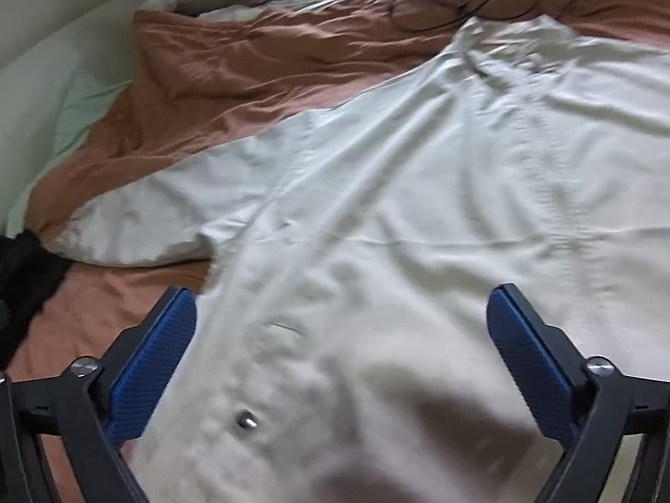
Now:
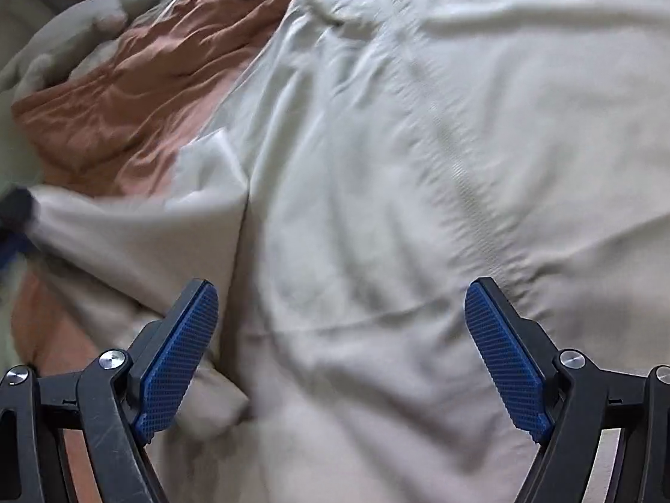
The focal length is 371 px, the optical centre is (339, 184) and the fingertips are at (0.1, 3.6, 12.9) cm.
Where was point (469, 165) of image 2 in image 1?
[561, 178]
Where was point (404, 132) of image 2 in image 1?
[521, 151]
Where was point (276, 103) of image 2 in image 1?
[424, 106]
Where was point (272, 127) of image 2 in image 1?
[416, 120]
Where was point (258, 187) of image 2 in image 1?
[396, 152]
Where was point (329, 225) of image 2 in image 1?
[457, 187]
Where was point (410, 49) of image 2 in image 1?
[532, 108]
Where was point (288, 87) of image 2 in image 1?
[438, 99]
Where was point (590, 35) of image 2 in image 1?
[647, 135]
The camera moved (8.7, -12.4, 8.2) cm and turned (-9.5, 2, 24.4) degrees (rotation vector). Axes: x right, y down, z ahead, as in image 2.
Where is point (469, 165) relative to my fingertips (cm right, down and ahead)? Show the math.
Same point in image 1: (561, 178)
Lens distortion: too large to triangulate
Depth by eye ≈ 21.1 cm
Right of the camera ≈ 7.7 cm
Down from the camera ≈ -1.1 cm
From the fingertips = (right, down, depth) - fingertips = (7.7, -1.1, 21.1) - (0.1, 3.6, 12.9) = (7.6, -4.7, 8.2) cm
Between the fingers? no
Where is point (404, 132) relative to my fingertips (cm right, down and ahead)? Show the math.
Same point in image 1: (521, 151)
Lens distortion: too large to triangulate
Depth by eye ≈ 25.3 cm
Right of the camera = (x - centre x) × depth / focal length = (404 - 339) × 25.3 / 371 = 4.4 cm
Down from the camera = (y - centre y) × depth / focal length = (132 - 184) × 25.3 / 371 = -3.5 cm
From the fingertips = (right, down, depth) - fingertips = (4.4, -3.5, 25.3) - (0.1, 3.6, 12.9) = (4.3, -7.1, 12.4) cm
Between the fingers? no
